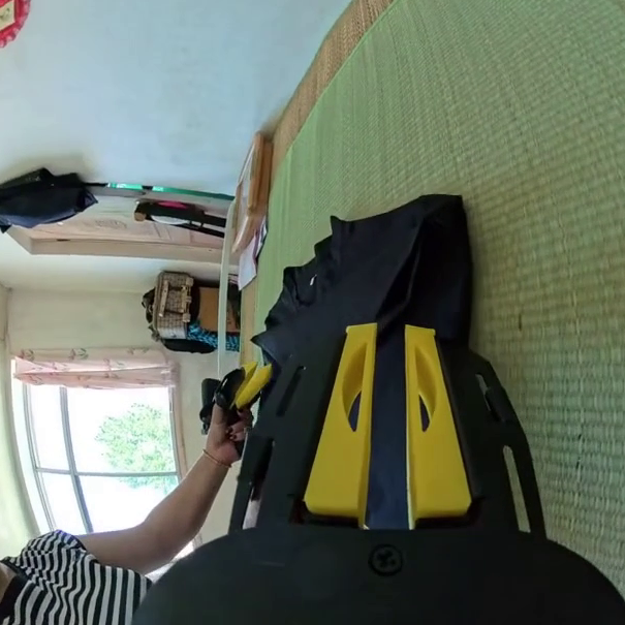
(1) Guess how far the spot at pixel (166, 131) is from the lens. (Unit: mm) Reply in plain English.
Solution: From where the picture was taken, the spot at pixel (166, 131) is about 1120 millimetres away.
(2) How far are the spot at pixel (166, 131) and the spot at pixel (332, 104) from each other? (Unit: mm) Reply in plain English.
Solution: The distance separating the spot at pixel (166, 131) and the spot at pixel (332, 104) is roughly 959 millimetres.
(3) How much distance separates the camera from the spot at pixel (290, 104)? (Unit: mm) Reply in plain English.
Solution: The range from the camera to the spot at pixel (290, 104) is 965 millimetres.
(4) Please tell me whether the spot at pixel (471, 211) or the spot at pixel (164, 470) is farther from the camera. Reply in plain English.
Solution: Looking at the spot at pixel (471, 211) and the spot at pixel (164, 470), the one further back is the spot at pixel (164, 470).
